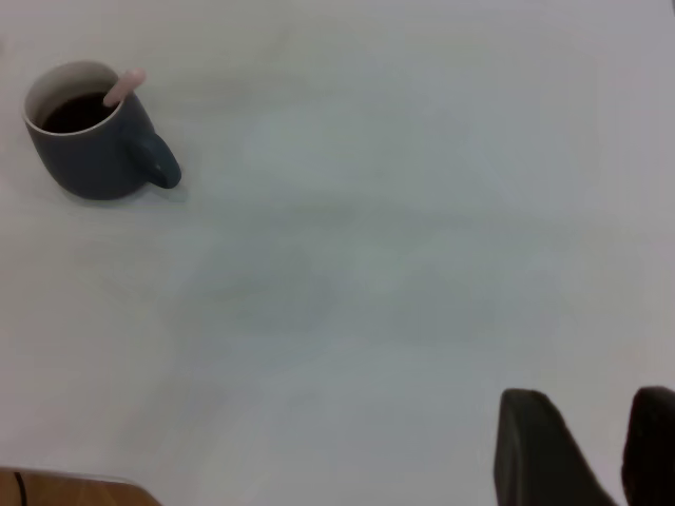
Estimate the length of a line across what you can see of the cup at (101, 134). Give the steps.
Physical size: about 9.3 cm
Endpoints: (47, 168), (143, 109)
Size in pixels = sqrt((143 - 47)^2 + (168 - 109)^2) = 113 px
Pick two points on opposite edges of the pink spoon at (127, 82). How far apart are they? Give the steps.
Physical size: about 4.1 cm
Endpoints: (103, 103), (143, 69)
Size in pixels = sqrt((143 - 103)^2 + (103 - 69)^2) = 52 px
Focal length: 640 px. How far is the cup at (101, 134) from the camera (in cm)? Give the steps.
Depth = focal length * physical size / size in pixels = 640 * 9.3 / 113 = 52.7 cm
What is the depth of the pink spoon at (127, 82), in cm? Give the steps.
Depth = focal length * physical size / size in pixels = 640 * 4.1 / 52 = 50.5 cm
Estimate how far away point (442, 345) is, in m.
0.512
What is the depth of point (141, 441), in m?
0.474
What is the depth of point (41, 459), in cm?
46.7
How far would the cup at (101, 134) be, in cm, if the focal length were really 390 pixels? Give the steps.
Depth = focal length * physical size / size in pixels = 390 * 9.3 / 113 = 32.1 cm
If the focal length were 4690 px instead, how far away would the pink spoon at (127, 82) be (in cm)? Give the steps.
Depth = focal length * physical size / size in pixels = 4690 * 4.1 / 52 = 369.8 cm
